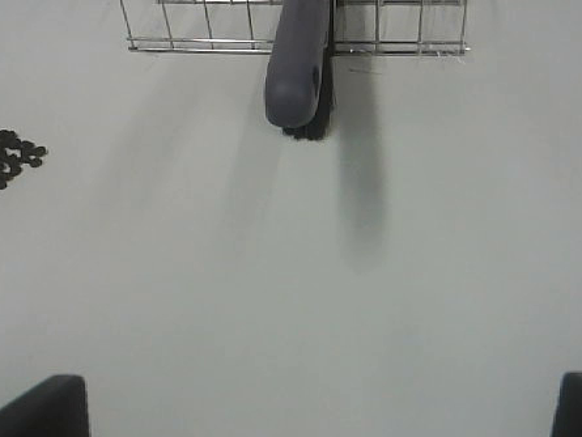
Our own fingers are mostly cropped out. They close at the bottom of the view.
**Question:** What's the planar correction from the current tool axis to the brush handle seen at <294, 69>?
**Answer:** Needs 0.8 centimeters to the left and 3.8 centimeters up to point at the brush handle seen at <294, 69>.

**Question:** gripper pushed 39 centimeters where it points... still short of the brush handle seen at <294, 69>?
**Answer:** Nope.

